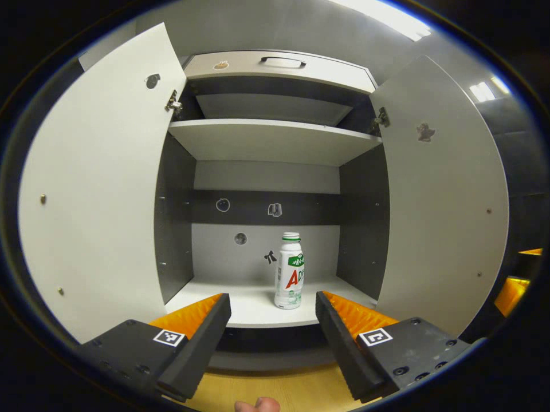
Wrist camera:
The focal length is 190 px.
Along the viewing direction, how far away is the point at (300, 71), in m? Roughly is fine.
~0.35 metres.
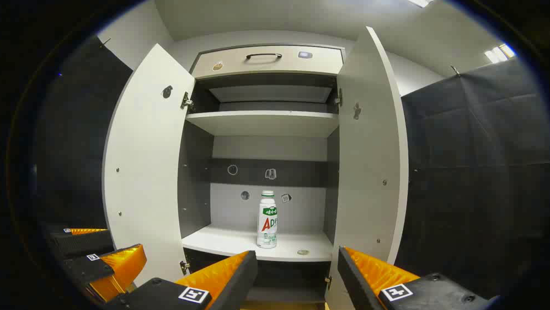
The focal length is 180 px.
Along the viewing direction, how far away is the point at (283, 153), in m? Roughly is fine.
~0.75 metres.
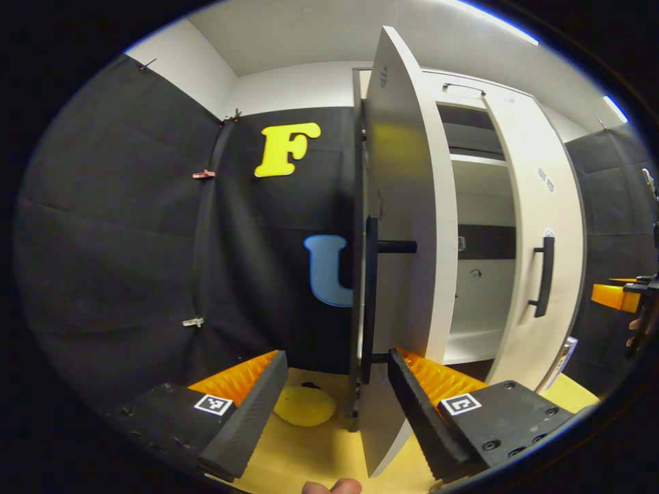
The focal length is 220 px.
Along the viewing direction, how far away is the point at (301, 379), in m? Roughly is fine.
~0.70 metres.
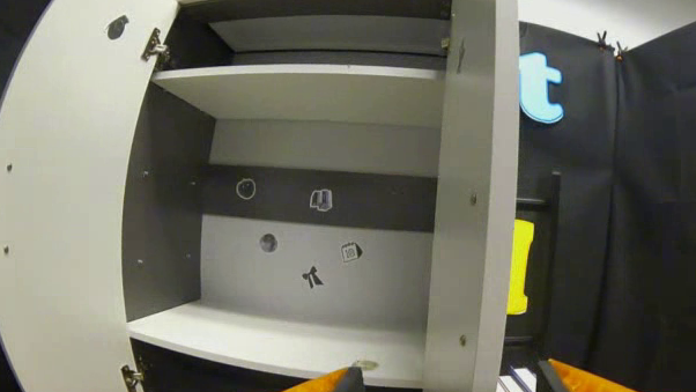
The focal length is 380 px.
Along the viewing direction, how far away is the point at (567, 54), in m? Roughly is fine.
~1.03 metres.
